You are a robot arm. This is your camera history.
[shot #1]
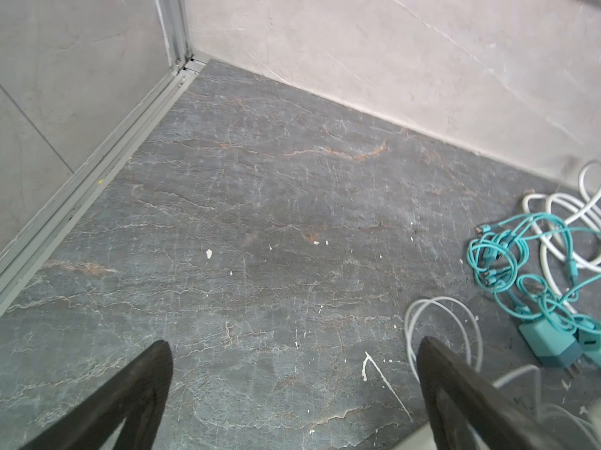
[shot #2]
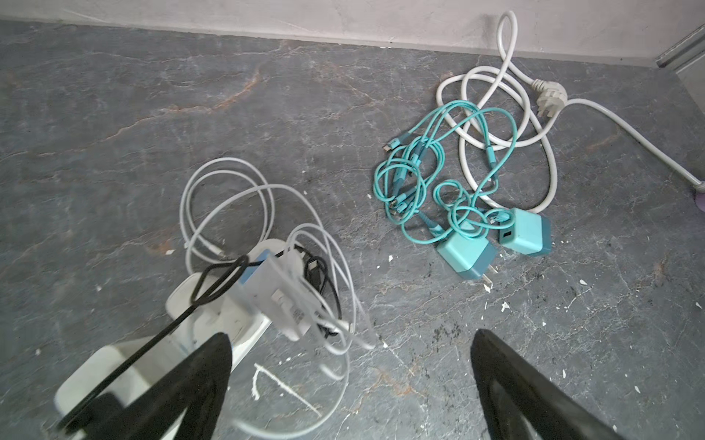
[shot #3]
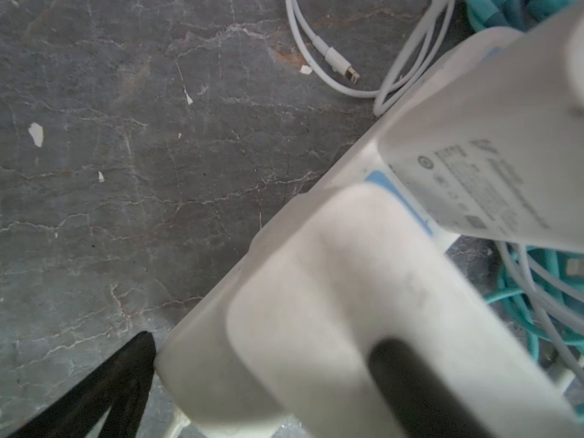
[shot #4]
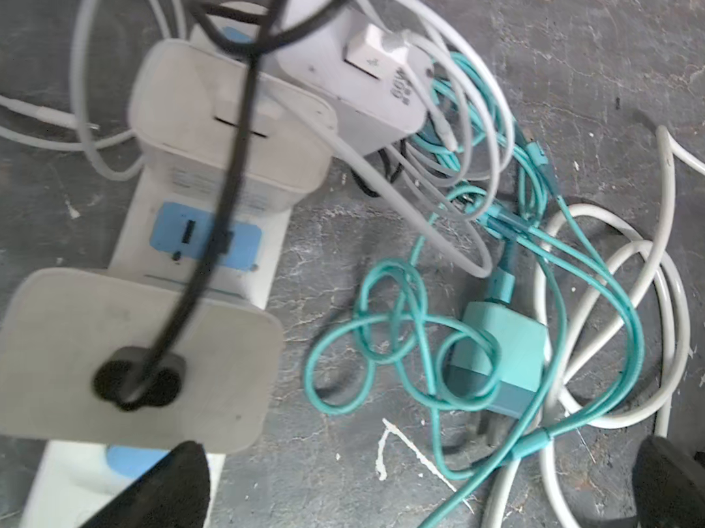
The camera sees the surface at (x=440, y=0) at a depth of 23 cm.
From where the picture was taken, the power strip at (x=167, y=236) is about 16 cm away.
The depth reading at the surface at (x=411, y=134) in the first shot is 45 cm.
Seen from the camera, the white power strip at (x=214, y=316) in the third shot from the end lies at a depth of 15 cm.
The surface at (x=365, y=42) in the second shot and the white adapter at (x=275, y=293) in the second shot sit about 36 cm from each other.
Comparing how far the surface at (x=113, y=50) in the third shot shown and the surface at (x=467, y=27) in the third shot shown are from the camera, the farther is the surface at (x=467, y=27) in the third shot shown.
